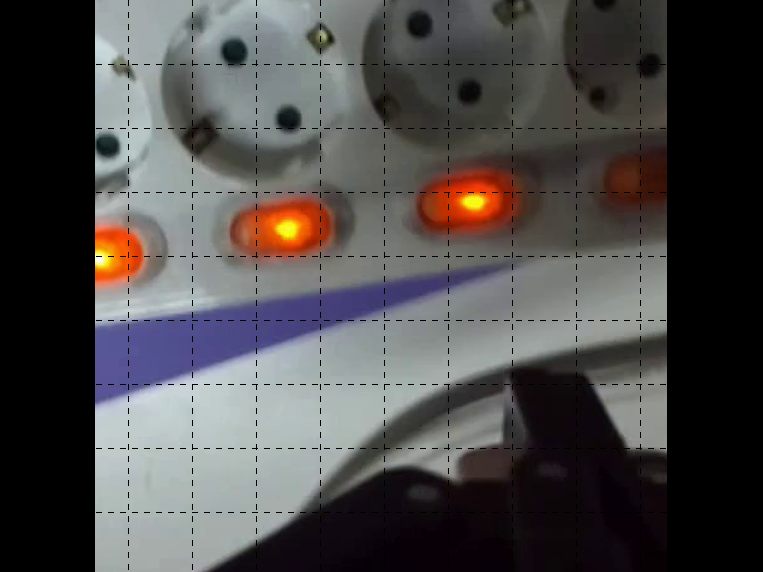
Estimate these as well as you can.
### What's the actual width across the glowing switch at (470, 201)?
Edge to edge, the glowing switch at (470, 201) spans 0.6 inches.

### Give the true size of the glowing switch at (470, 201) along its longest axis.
In the real world, the longest dimension of the glowing switch at (470, 201) is about 0.9 inches.

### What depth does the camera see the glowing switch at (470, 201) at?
The depth of the glowing switch at (470, 201) is 8.1 inches.

